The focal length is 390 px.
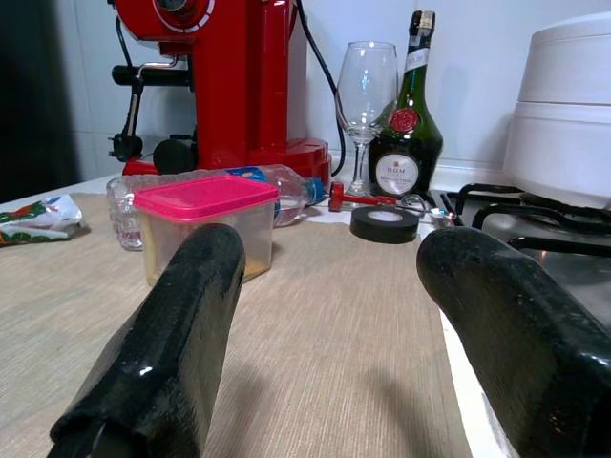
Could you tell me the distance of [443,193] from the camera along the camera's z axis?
575mm

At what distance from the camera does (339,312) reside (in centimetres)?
25.7

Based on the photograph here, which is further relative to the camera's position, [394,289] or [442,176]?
[442,176]

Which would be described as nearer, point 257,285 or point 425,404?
point 425,404

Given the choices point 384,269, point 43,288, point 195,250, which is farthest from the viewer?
point 384,269

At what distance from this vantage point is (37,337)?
0.701 ft

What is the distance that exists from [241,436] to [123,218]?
23.3 cm

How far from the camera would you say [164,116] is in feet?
2.37

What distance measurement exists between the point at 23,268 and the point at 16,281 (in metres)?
0.03

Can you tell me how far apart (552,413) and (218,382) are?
2.44 inches

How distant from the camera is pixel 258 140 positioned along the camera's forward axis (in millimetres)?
486

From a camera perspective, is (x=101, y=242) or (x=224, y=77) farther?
(x=224, y=77)

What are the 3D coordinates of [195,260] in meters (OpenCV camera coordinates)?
(-0.023, 0.007, 0.078)

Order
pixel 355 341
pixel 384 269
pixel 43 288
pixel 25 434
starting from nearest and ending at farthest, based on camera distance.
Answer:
pixel 25 434
pixel 355 341
pixel 43 288
pixel 384 269

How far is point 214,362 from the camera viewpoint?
0.254 feet

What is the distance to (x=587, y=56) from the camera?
14.47 inches

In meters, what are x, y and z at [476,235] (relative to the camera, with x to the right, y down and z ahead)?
(0.039, 0.002, 0.088)

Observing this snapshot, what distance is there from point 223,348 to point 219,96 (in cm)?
41.6

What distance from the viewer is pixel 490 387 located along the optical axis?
0.08m

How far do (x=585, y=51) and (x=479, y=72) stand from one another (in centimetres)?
22.9

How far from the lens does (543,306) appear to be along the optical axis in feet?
0.21

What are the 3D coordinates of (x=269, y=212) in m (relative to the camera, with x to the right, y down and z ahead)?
(-0.030, -0.010, 0.296)

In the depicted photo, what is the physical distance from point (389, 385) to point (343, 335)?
0.152 ft
